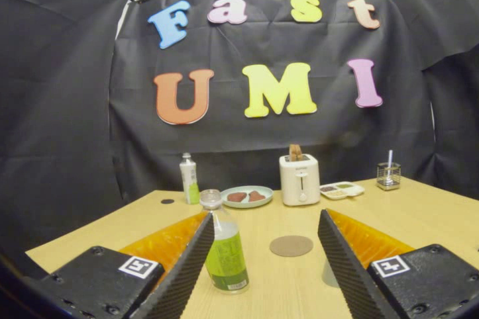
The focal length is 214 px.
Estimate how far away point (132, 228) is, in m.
0.448
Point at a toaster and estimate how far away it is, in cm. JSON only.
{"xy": [299, 180], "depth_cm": 65.6}
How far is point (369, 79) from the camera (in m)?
1.017
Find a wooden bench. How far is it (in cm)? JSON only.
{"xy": [435, 218], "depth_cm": 36.0}
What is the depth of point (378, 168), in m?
0.744
